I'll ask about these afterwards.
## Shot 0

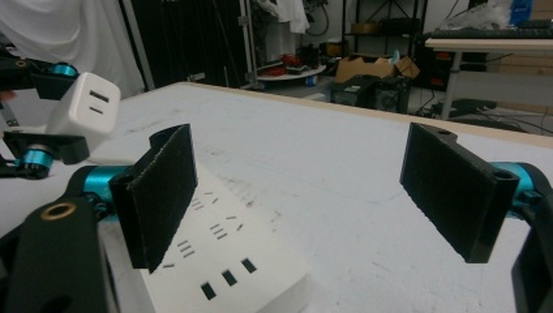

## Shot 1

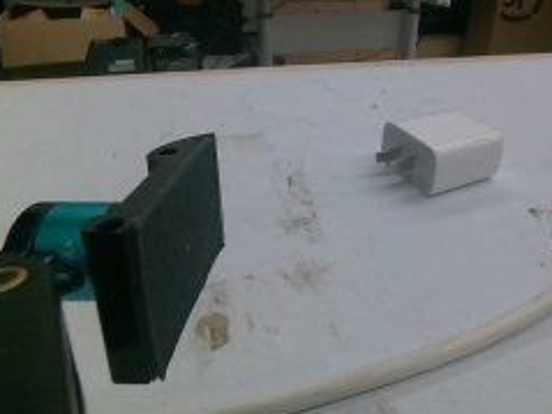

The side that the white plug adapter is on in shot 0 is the left.
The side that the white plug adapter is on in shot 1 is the right.
